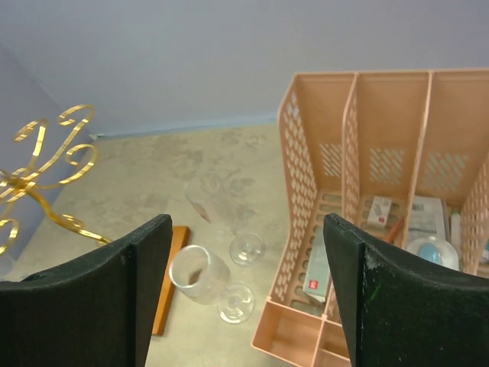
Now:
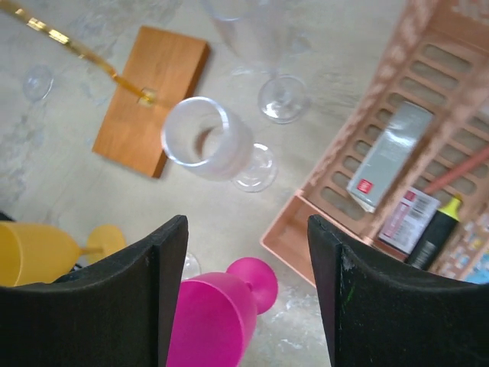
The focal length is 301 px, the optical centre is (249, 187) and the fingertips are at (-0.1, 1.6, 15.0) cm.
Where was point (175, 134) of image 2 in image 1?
[178, 273]
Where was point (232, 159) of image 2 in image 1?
[216, 280]
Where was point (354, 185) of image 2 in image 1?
[306, 285]
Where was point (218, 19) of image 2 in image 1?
[192, 202]
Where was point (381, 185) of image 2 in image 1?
[324, 281]
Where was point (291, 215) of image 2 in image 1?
[274, 330]
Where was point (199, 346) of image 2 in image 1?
out of view
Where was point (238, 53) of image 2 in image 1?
[209, 220]
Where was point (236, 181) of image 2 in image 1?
[226, 317]
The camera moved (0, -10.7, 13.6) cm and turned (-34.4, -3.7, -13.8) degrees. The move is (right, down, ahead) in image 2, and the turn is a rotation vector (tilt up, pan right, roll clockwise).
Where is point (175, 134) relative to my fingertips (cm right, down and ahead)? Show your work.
Same point in image 1: (178, 273)
Lens distortion: small
With the camera's turn undone = (178, 273) rotated by (34.4, 3.7, 13.8) degrees = (201, 70)
Shift in y = 70 - 134 = -64 px
Pixels from centre = 70 - 187 = -117 px
Depth = (focal length × move down - pixels from centre × move ahead) / shift = (301 × (-10.7) - (-117) × 13.6) / (-64) = (-3220.7 - (-1591.2)) / (-64) = -1629.5 / (-64) = 25.5 cm
Right of the camera = (x - centre x) × depth / focal length = (175 - 249) × 25.5 / 301 = -6.3 cm
Down from the camera = (y - centre y) × depth / focal length = (134 - 187) × 25.5 / 301 = -4.5 cm
From the fingertips = (right, down, depth) - fingertips = (-6.3, -4.5, 25.5) - (-0.1, 1.6, 15.0) = (-6.2, -6.1, 10.5) cm
Between the fingers? no
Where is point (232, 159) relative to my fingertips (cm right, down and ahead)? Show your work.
Same point in image 1: (216, 280)
Lens distortion: small
With the camera's turn undone = (216, 280) rotated by (34.4, 3.7, 13.8) degrees = (237, 87)
Shift in y = 87 - 159 = -72 px
Pixels from centre = 87 - 187 = -100 px
Depth = (focal length × move down - pixels from centre × move ahead) / shift = (301 × (-10.7) - (-100) × 13.6) / (-72) = (-3220.7 - (-1360)) / (-72) = -1860.7 / (-72) = 25.8 cm
Right of the camera = (x - centre x) × depth / focal length = (232 - 249) × 25.8 / 301 = -1.5 cm
Down from the camera = (y - centre y) × depth / focal length = (159 - 187) × 25.8 / 301 = -2.4 cm
From the fingertips = (right, down, depth) - fingertips = (-1.5, -2.4, 25.8) - (-0.1, 1.6, 15.0) = (-1.4, -4.0, 10.8) cm
Between the fingers? no
